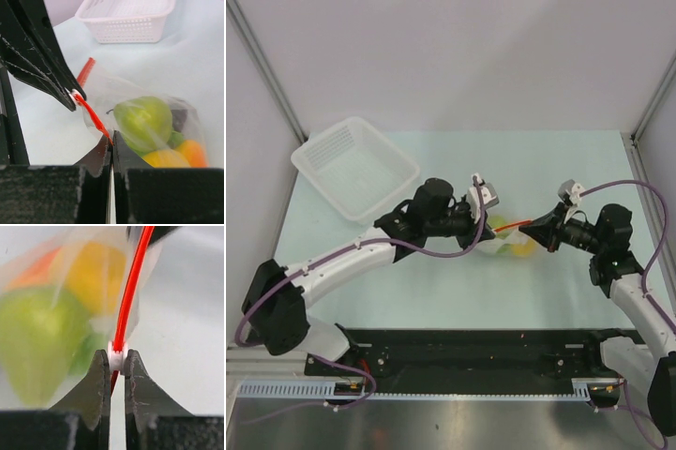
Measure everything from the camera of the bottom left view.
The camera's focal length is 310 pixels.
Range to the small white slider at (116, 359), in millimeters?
About 131 mm
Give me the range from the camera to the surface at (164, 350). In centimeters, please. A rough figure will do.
About 35 cm
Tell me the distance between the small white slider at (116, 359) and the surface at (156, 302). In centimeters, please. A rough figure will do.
About 25 cm
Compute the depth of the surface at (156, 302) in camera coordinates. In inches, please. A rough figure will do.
About 14 in
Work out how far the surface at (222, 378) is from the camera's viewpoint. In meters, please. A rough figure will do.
About 0.35 m
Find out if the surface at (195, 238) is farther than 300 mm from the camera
Yes
